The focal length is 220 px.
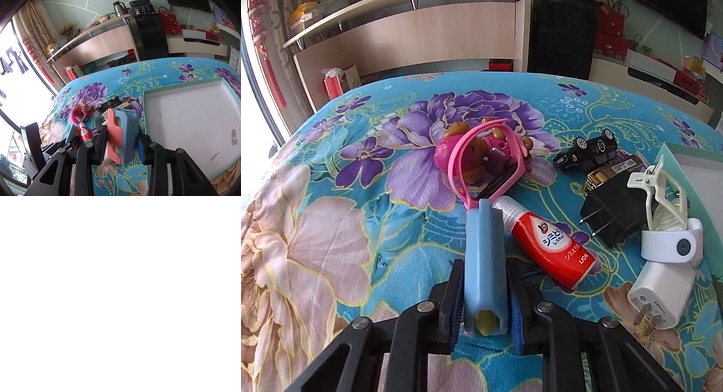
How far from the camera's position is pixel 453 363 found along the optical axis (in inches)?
3.44

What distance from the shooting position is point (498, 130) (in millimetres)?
174

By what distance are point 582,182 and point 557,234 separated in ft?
0.26

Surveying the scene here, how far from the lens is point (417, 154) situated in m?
0.20

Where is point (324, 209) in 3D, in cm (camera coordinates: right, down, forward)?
(-14.0, 1.0, 15.4)

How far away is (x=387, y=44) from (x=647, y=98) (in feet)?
4.81

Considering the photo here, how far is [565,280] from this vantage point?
0.11 metres

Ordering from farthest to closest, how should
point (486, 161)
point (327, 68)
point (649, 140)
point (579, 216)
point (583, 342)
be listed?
point (327, 68) > point (649, 140) > point (486, 161) > point (579, 216) > point (583, 342)

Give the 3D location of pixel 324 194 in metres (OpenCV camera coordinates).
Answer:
(-0.149, -0.004, 0.165)

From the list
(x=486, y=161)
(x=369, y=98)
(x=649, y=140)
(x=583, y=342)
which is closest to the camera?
(x=583, y=342)

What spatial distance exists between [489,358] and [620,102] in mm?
387

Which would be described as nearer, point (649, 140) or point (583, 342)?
point (583, 342)

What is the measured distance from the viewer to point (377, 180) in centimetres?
17.8

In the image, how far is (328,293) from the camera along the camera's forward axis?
0.355 feet

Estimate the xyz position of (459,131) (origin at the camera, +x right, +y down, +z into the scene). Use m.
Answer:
(-0.018, -0.050, 0.160)

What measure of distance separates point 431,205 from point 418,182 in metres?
0.03

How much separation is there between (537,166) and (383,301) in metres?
0.16

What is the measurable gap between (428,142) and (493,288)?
0.17 m

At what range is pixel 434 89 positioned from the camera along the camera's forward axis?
1.001 feet

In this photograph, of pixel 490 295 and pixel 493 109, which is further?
pixel 493 109

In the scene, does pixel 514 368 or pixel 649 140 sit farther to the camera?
pixel 649 140

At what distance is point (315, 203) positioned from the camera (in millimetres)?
157

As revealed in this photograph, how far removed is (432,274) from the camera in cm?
12.2
